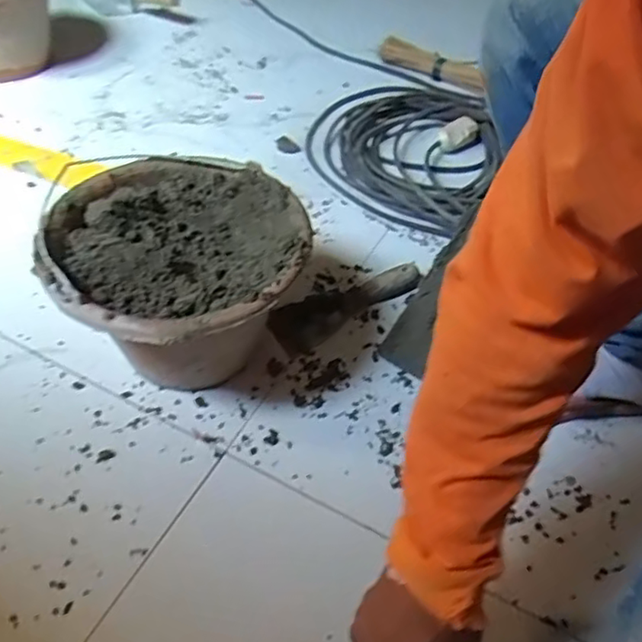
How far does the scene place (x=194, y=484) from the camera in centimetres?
59.5

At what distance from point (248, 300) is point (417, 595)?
0.889ft

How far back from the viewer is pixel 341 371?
692 mm

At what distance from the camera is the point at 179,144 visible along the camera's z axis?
3.314 feet

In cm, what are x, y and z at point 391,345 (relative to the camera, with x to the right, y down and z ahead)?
(8.3, 2.8, 71.4)

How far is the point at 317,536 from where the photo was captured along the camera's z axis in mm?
568

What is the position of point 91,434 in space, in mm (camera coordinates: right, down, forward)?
(-235, 117, 627)

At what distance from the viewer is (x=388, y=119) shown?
1.034m

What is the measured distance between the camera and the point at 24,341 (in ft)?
2.316

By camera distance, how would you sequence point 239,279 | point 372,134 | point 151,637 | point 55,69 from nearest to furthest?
1. point 151,637
2. point 239,279
3. point 372,134
4. point 55,69

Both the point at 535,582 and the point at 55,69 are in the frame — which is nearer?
the point at 535,582

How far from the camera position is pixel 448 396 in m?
0.371

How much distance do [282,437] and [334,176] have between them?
47.8cm

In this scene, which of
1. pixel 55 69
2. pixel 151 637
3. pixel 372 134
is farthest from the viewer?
pixel 55 69

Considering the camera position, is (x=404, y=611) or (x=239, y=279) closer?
(x=404, y=611)

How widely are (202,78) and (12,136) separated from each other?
0.354 metres

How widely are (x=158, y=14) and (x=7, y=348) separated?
925mm

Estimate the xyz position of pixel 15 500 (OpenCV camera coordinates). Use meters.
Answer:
(-0.288, 0.169, 0.577)

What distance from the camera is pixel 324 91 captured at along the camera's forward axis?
113.2cm

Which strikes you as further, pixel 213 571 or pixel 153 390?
pixel 153 390

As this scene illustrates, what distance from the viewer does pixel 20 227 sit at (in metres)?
0.883

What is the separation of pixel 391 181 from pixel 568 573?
59.4cm

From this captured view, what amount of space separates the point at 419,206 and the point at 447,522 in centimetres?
58.9
